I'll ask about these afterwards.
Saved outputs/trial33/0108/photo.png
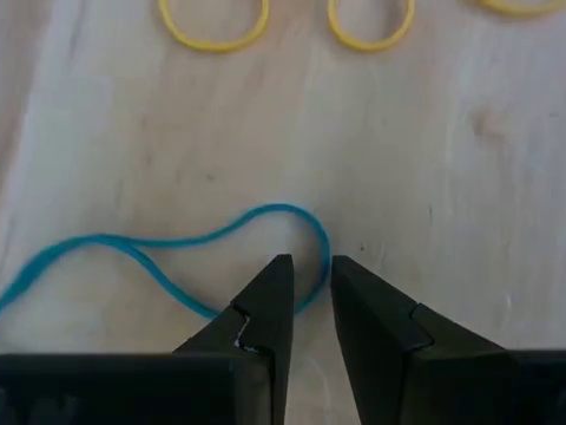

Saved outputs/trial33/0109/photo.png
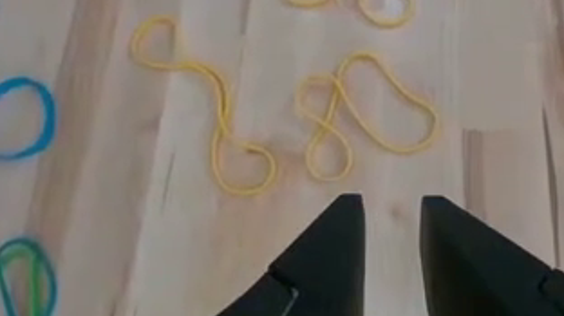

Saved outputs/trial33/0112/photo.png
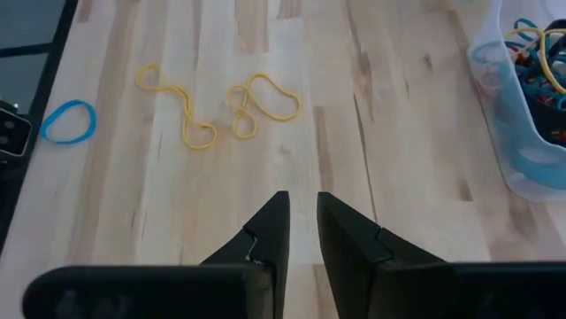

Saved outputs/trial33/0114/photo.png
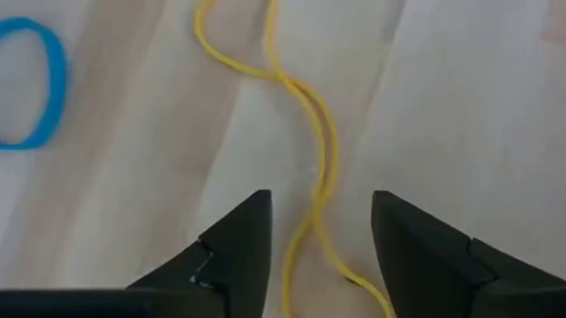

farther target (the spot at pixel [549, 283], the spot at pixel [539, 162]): the spot at pixel [539, 162]
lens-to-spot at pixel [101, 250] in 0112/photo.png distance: 27.0 centimeters
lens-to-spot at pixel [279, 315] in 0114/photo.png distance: 12.7 centimeters
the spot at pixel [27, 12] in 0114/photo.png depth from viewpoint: 16.6 centimeters
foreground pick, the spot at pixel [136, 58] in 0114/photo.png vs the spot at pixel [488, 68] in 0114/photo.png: the spot at pixel [488, 68] in 0114/photo.png
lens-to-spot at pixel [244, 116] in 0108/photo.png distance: 11.7 centimeters
